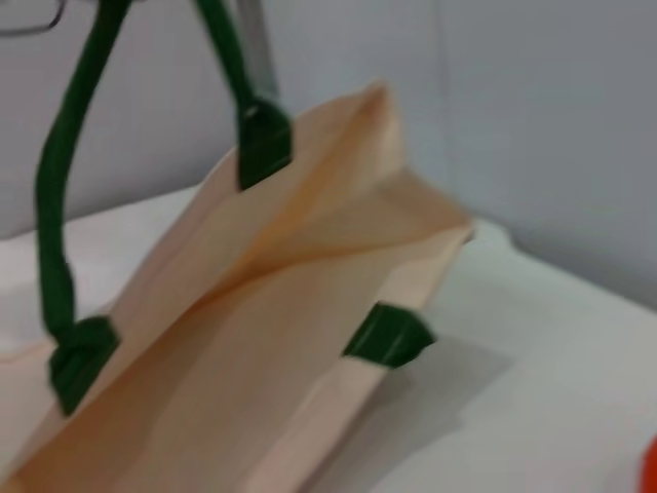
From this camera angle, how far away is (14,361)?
460 millimetres

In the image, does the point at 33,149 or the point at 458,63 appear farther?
the point at 33,149

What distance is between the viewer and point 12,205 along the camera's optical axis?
762mm

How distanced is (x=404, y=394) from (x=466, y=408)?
0.036m

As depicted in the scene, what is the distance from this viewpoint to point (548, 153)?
0.516 meters

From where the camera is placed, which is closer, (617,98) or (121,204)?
(617,98)

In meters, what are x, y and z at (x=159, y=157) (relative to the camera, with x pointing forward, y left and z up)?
(0.839, 0.236, 0.121)

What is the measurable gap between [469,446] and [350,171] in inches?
6.42

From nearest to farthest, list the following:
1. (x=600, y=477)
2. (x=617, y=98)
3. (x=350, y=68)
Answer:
(x=600, y=477) < (x=617, y=98) < (x=350, y=68)

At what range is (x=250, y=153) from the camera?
309 millimetres

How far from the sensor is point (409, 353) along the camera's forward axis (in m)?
0.294

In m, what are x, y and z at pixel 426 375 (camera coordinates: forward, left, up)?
(0.372, -0.054, -0.076)

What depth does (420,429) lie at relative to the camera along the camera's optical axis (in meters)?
0.331

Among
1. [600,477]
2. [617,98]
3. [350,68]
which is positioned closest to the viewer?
[600,477]

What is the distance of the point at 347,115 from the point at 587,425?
206 millimetres

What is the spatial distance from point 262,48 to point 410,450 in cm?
70.3

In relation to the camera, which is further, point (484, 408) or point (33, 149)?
point (33, 149)

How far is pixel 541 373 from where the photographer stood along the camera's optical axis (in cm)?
36.0

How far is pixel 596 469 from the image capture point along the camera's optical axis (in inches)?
11.54

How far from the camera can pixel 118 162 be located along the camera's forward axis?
813 millimetres

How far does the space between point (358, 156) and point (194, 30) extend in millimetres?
545

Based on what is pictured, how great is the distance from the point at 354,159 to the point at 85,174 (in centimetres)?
54.8

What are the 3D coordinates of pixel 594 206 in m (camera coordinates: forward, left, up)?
(0.493, -0.204, 0.032)
